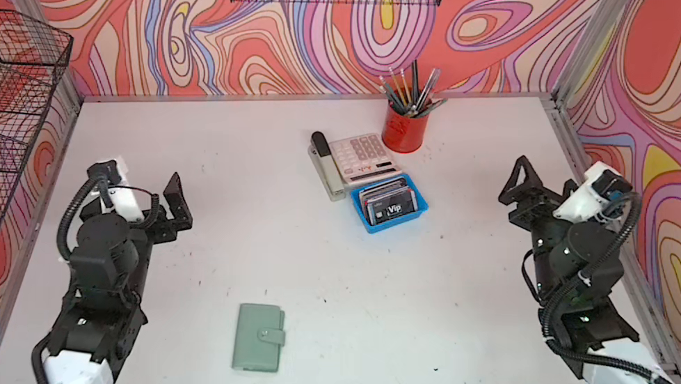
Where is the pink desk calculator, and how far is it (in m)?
(368, 157), 1.101 m
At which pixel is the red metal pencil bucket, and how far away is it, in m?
(401, 132), 1.077 m
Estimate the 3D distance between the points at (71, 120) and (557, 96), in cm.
119.9
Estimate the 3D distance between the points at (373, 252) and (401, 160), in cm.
23.1
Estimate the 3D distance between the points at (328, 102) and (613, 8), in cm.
65.0
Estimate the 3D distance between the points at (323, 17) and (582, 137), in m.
0.688
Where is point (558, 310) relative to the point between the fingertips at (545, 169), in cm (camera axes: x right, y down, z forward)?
-6.5, 16.1, -16.5
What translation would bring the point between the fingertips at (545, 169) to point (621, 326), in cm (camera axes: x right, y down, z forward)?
0.2, 17.5, -18.0
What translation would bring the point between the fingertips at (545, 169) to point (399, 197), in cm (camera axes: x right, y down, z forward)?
-17.8, 6.5, 22.7
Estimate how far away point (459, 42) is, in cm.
118.8
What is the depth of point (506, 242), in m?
0.993
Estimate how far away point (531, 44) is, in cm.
118.7
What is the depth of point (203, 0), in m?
1.080
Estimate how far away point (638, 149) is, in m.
1.015
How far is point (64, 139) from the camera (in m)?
1.204
